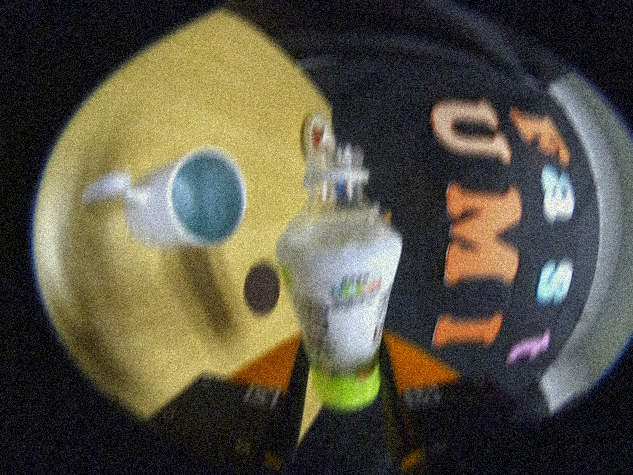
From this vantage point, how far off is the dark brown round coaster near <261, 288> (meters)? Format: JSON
{"value_m": 0.377}
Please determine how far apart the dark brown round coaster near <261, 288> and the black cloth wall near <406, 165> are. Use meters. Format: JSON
{"value_m": 0.634}
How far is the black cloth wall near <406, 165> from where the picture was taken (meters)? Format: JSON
{"value_m": 0.663}
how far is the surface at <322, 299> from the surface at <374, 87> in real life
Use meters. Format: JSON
{"value_m": 1.023}
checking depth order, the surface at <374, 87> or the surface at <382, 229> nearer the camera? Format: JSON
{"value": "surface at <382, 229>"}
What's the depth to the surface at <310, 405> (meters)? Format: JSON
{"value_m": 0.475}
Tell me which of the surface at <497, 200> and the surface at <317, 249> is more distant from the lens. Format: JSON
{"value": "surface at <497, 200>"}
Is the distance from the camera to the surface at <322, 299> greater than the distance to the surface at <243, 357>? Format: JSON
{"value": false}
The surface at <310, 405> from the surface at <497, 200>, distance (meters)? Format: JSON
{"value_m": 0.997}
